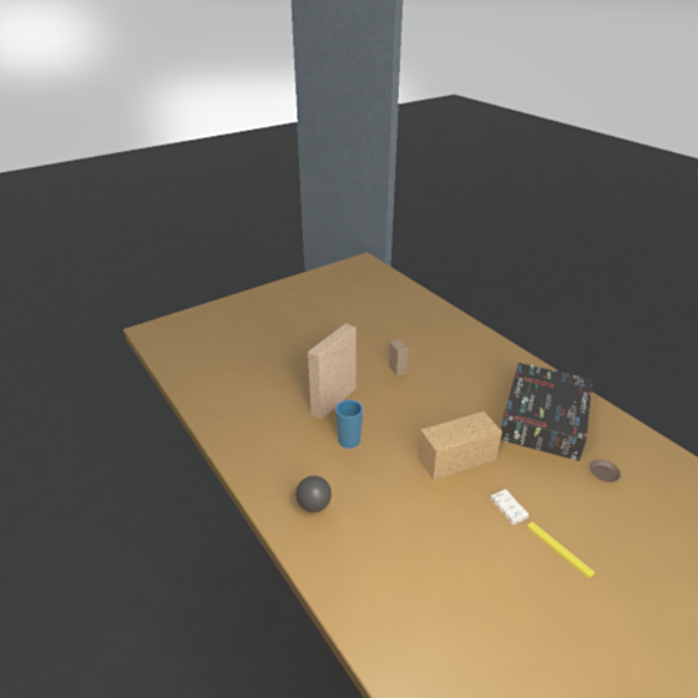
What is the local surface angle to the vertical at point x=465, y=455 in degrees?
0
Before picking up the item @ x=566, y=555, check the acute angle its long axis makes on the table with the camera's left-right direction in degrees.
53
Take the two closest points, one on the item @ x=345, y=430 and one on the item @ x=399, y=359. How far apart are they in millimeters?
185
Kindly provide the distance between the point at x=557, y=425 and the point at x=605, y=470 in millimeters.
106
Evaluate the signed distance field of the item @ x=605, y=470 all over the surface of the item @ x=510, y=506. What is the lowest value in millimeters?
151
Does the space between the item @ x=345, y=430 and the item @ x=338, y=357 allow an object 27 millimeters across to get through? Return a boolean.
true
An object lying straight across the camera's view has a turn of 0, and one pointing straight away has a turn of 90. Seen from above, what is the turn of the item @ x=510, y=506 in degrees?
64
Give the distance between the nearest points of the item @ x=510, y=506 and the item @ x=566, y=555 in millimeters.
11
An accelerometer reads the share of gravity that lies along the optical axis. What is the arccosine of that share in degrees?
54
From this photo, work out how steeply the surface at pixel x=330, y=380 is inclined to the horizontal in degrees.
90
